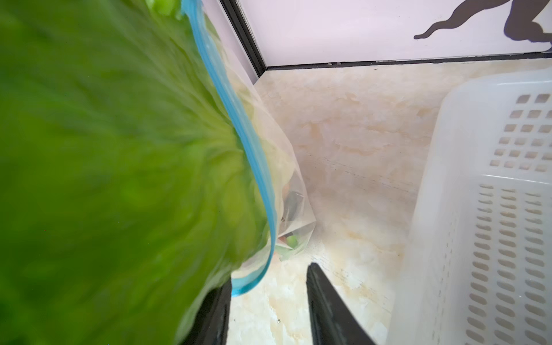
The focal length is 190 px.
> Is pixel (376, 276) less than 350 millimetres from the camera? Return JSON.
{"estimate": true}
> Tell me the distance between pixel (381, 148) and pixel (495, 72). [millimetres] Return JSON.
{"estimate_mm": 195}
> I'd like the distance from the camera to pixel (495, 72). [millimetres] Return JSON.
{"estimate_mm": 290}
